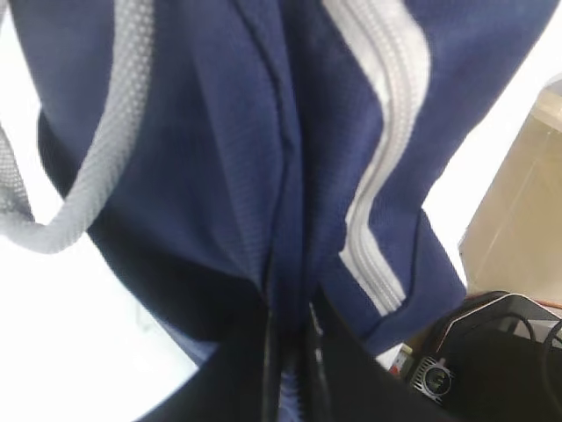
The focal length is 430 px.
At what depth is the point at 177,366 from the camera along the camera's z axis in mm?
284

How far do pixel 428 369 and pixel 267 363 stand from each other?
0.865m

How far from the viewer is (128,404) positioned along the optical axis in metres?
0.276

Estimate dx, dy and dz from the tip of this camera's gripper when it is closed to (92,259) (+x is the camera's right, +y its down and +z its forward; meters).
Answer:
(-0.137, 0.009, 0.189)

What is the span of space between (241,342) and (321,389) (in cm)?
2.1

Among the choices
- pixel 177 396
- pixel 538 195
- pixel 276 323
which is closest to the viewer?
pixel 177 396

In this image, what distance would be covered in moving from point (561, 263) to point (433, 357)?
40.5cm

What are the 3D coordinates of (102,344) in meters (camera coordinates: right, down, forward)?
(-0.119, 0.098, 0.290)

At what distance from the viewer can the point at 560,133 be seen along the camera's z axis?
115.3 centimetres

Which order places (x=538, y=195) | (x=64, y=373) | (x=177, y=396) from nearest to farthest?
(x=177, y=396) → (x=64, y=373) → (x=538, y=195)

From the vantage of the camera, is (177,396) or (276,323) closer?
(177,396)

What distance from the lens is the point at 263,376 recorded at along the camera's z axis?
73mm

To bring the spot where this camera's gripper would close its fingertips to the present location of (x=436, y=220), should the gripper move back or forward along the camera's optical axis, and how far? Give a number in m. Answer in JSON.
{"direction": "forward", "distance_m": 0.196}

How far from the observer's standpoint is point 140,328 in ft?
0.959

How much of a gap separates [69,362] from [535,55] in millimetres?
424

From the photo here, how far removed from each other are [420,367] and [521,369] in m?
0.255

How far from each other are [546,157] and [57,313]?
119.5 centimetres

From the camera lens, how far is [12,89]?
351mm

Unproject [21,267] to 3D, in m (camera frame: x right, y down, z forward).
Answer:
(-0.183, 0.050, 0.308)

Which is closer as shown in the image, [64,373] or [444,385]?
[64,373]

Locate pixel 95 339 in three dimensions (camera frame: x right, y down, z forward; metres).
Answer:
(-0.124, 0.095, 0.291)

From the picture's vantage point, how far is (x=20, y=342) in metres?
0.291

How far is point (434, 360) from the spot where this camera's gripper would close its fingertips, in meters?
0.871

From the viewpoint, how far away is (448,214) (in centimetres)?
31.7

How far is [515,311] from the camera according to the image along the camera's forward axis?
79.5 centimetres

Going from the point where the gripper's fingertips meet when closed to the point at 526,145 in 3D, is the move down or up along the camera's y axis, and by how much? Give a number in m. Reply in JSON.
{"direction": "up", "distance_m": 0.170}

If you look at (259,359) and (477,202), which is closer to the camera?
(259,359)
